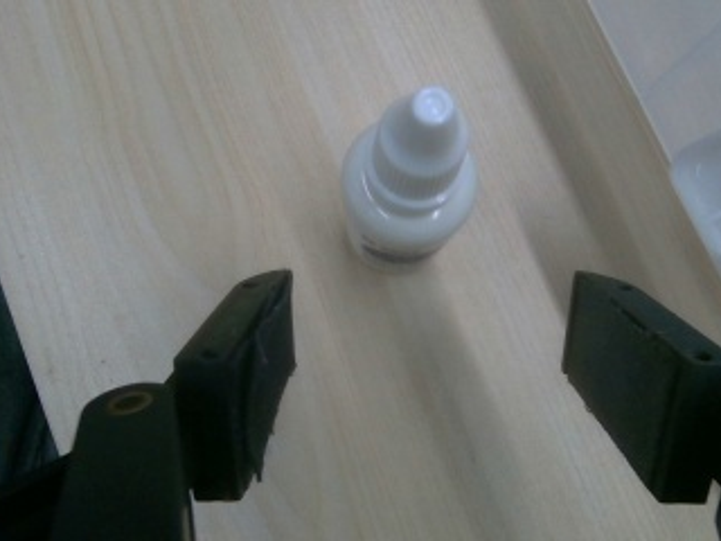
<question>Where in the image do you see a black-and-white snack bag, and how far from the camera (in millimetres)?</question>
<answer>I can't answer that: there isn't a black-and-white snack bag in the photo.</answer>
<question>Pixel (636, 61) is less than 300 millimetres from camera, true? Reply YES or NO.</question>
<answer>YES</answer>
<question>Does the camera see pixel (221, 418) at a greater distance than pixel (179, 95)? Reply YES or NO.</question>
<answer>NO</answer>
